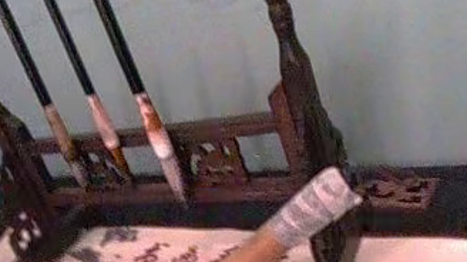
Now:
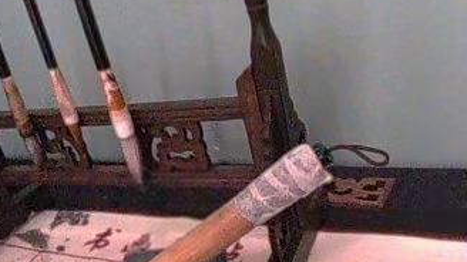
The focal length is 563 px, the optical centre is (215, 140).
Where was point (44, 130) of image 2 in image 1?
[88, 153]
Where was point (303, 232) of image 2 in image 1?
[347, 239]
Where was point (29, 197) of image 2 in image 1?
[78, 217]
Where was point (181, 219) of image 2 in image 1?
[225, 231]
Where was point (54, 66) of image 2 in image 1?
[92, 92]
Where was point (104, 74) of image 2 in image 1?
[139, 98]
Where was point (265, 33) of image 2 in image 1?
[292, 49]
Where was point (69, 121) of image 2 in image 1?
[109, 144]
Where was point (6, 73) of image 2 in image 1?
[47, 101]
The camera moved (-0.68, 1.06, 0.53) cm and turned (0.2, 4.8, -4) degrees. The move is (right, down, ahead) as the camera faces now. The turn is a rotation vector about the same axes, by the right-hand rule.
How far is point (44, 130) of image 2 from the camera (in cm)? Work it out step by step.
In image 1: (88, 153)
Lens distortion: small
Corrected for the turn = (88, 153) rotated by (-0.2, -4.8, 4) degrees = (37, 145)
Disparity in y = 145 - 130 = 15 px
Pixels from centre = 145 - 140 = 5 px
Depth = (focal length × move down - pixels from centre × move ahead) / disparity = (563 × 1.06 - 5 × 0.53) / 15 = (596.78 - 2.65) / 15 = 594.13 / 15 = 39.6 cm
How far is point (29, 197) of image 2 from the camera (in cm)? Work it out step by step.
In image 1: (78, 217)
Lens distortion: small
Corrected for the turn = (78, 217) rotated by (-0.2, -4.8, 4) degrees = (22, 209)
Disparity in y = 209 - 197 = 12 px
Pixels from centre = 209 - 140 = 69 px
Depth = (focal length × move down - pixels from centre × move ahead) / disparity = (563 × 1.06 - 69 × 0.53) / 12 = (596.78 - 36.57) / 12 = 560.21 / 12 = 46.7 cm
